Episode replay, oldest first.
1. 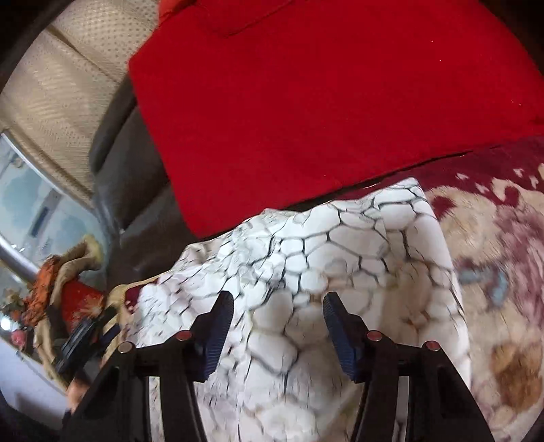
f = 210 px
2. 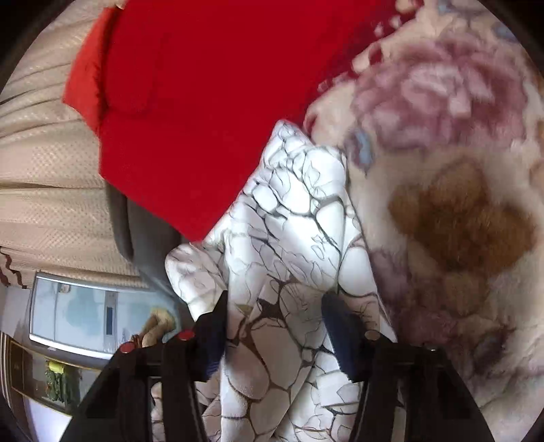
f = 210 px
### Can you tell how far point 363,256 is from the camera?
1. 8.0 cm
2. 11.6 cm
2. 11.6 cm

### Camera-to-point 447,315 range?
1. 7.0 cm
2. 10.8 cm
1. 7.0 cm

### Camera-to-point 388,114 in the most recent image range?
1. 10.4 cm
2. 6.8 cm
1. 10.4 cm

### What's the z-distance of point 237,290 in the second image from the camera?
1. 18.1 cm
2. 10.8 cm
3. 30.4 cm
2. 10.8 cm

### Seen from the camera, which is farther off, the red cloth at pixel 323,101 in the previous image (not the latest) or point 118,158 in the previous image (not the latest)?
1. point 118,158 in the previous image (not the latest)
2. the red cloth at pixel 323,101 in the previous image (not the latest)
1. point 118,158 in the previous image (not the latest)

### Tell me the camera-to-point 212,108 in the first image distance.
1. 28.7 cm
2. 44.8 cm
1. 28.7 cm

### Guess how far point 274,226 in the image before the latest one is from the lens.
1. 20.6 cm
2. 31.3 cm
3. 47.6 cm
1. 20.6 cm

